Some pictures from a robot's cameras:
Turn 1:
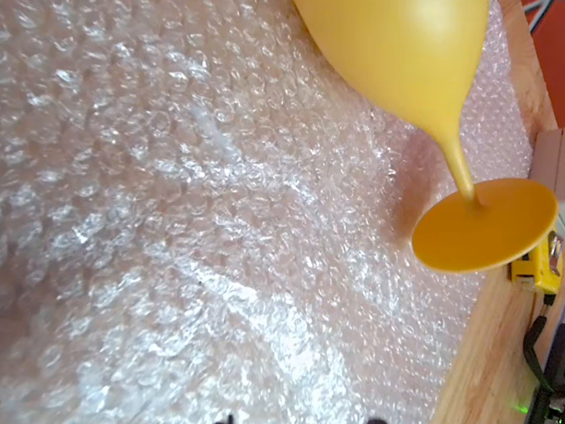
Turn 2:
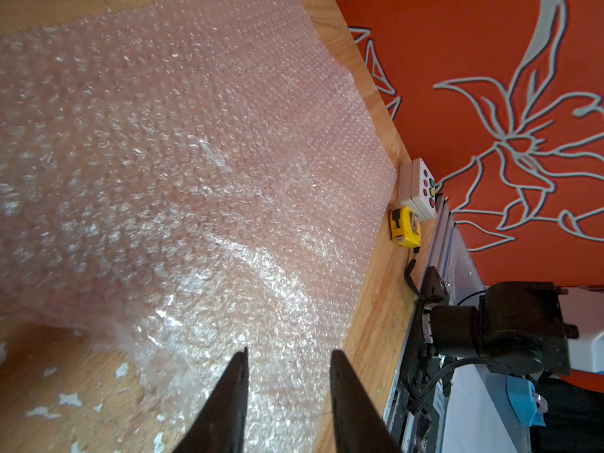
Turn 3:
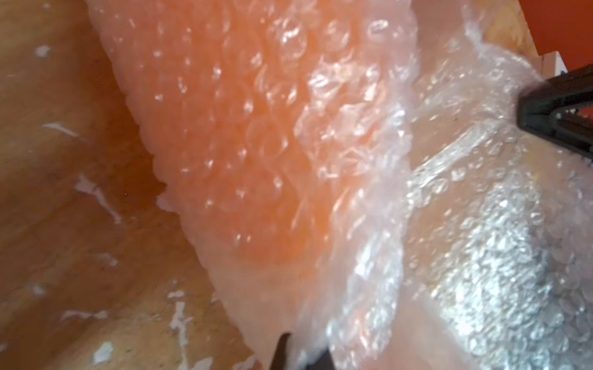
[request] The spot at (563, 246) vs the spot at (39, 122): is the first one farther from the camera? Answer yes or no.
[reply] Yes.
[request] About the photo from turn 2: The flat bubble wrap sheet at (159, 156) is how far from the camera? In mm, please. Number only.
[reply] 167
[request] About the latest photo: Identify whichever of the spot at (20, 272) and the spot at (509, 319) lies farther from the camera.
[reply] spot at (509, 319)
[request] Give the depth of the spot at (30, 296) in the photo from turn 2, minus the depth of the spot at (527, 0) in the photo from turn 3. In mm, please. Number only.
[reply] -374
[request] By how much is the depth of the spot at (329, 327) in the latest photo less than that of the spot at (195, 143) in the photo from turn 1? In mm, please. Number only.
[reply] 72
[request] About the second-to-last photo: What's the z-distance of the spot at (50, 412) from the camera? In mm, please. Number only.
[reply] 111
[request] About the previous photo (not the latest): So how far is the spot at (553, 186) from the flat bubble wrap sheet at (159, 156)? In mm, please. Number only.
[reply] 646
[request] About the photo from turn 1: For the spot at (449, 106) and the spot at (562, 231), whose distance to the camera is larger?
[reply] spot at (562, 231)
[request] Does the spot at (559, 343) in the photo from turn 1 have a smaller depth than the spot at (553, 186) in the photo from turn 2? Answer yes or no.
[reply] Yes.
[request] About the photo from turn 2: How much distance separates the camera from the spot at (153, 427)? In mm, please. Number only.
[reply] 137
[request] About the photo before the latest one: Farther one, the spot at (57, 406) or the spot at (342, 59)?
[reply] spot at (342, 59)
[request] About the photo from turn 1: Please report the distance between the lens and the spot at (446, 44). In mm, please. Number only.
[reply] 173
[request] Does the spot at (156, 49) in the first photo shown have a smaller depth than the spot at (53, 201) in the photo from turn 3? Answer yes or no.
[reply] No.
